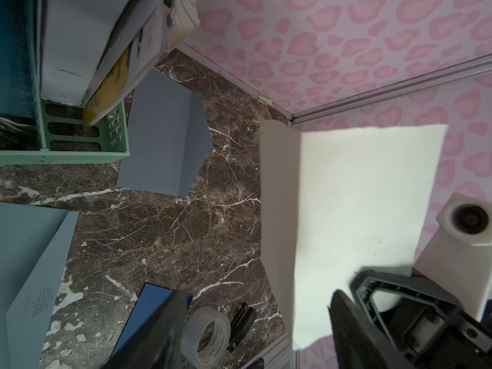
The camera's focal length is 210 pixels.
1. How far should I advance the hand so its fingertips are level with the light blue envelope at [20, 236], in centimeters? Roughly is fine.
14 cm.
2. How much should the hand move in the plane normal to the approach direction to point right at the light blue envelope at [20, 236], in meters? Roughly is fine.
Left by 0.30 m and down by 0.09 m.
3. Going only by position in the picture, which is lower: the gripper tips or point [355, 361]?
Point [355, 361].
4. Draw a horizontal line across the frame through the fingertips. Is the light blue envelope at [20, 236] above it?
Yes.
